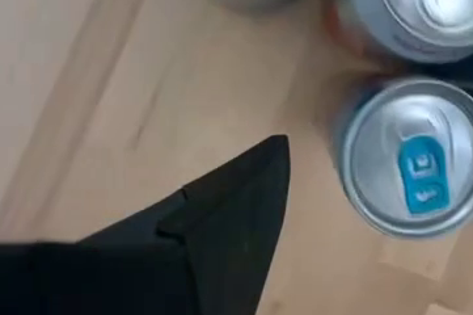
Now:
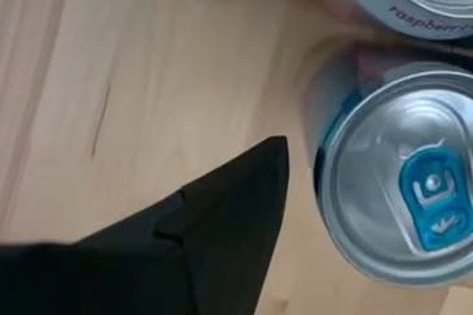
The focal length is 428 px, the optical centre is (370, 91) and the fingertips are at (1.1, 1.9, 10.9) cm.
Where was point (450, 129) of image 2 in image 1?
[434, 123]
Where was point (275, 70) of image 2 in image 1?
[293, 89]
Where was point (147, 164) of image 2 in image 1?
[178, 157]
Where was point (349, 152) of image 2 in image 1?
[363, 136]
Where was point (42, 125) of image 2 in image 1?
[98, 118]
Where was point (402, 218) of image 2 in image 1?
[397, 186]
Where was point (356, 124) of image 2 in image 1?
[368, 115]
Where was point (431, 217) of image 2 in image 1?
[418, 187]
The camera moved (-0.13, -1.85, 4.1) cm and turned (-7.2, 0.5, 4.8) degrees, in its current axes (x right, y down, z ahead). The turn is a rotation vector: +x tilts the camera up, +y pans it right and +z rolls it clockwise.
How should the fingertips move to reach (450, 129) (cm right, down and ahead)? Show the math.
Same point in image 1: (434, 123)
Lens distortion: small
Corrected for the turn = (434, 123) rotated by (7.2, -0.5, -4.8) degrees = (430, 64)
Disparity in y = 64 - 129 = -65 px
Pixels from centre = 64 - 91 = -27 px
Depth = (focal length * move down - pixels from centre * move ahead) / disparity = (428 * (-1.85) - (-27) * 4.1) / (-65) = (-791.8 - (-110.7)) / (-65) = -681.1 / (-65) = 10.5 cm
Right of the camera = (x - centre x) * depth / focal length = (450 - 370) * 10.5 / 428 = 2.0 cm
Down from the camera = (y - centre y) * depth / focal length = (129 - 91) * 10.5 / 428 = 0.9 cm
Offset = (right, down, depth) - fingertips = (2.0, 0.9, 10.5) - (1.1, 1.9, 10.9) = (0.9, -1.0, -0.4) cm
Would closing now pinch that exact spot? maybe
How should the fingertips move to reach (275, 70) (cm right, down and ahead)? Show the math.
Same point in image 1: (293, 89)
Lens distortion: small
Corrected for the turn = (293, 89) rotated by (7.2, -0.5, -4.8) degrees = (286, 42)
Disparity in y = 42 - 70 = -28 px
Pixels from centre = 42 - 91 = -49 px
Depth = (focal length * move down - pixels from centre * move ahead) / disparity = (428 * (-1.85) - (-49) * 4.1) / (-28) = (-791.8 - (-200.9)) / (-28) = -590.9 / (-28) = 21.1 cm
Right of the camera = (x - centre x) * depth / focal length = (275 - 370) * 21.1 / 428 = -4.7 cm
Down from the camera = (y - centre y) * depth / focal length = (70 - 91) * 21.1 / 428 = -1.0 cm
Offset = (right, down, depth) - fingertips = (-4.7, -1.0, 21.1) - (1.1, 1.9, 10.9) = (-5.8, -2.9, 10.2) cm
Would closing now pinch that exact spot? no
